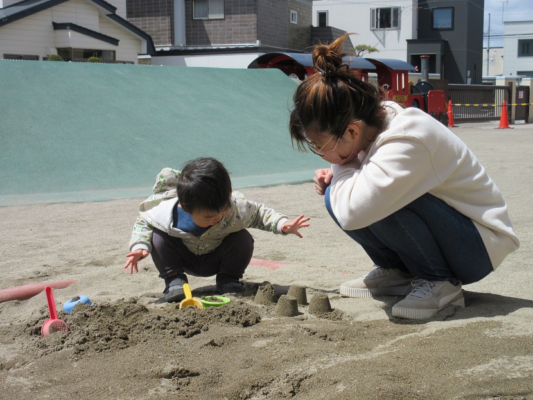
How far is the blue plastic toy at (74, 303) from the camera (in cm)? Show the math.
Endpoints: (62, 309), (89, 299)
Actual size ≈ 13.2 cm
Apparent size = √((89 − 62)² + (309 − 299)²) = 29 px
Focal length ≈ 580 px
Depth = focal length × actual size / apparent size = 580 × 13.2 / 29 = 264.0 cm
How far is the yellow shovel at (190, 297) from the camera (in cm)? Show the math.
Endpoints: (186, 283), (186, 306)
Actual size ≈ 10.8 cm
Apparent size = 306 − 283 = 23 px
Depth = focal length × actual size / apparent size = 580 × 10.8 / 23 = 272.3 cm
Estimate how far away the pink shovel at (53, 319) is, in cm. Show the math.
Endpoints: (46, 286), (58, 331)
Actual size ≈ 19.1 cm
Apparent size = √((58 − 46)² + (331 − 286)²) = 47 px
Depth = focal length × actual size / apparent size = 580 × 19.1 / 47 = 235.7 cm
